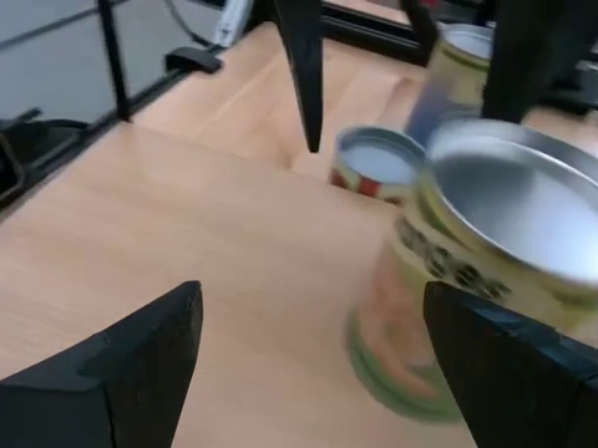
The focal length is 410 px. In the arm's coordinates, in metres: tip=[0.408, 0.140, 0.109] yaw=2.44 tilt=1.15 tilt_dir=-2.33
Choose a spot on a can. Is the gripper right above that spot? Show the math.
Can: at (451, 97)
Spot straight below the gripper: (283, 403)
Offset right in the picture: about 0.130 m
Offset up in the picture: about 0.232 m
Picture right, in the arm's axes = (cos(yaw), sin(yaw)) = (cos(2.44), sin(2.44)) = (-0.764, 0.645)
Picture up, in the arm's axes = (-sin(yaw), cos(yaw)) = (-0.645, -0.764)
Move = offset right * picture right + offset up * picture up = 0.130 * (-0.764, 0.645) + 0.232 * (-0.645, -0.764) = (-0.249, -0.093) m
New position = tip + move = (0.408, 0.140) + (-0.249, -0.093) = (0.159, 0.047) m
Length of the move = sqrt((-0.249)^2 + (-0.093)^2) = 0.266 m
Lined up (within 0.02 m)? 0.266 >= 0.02, so no
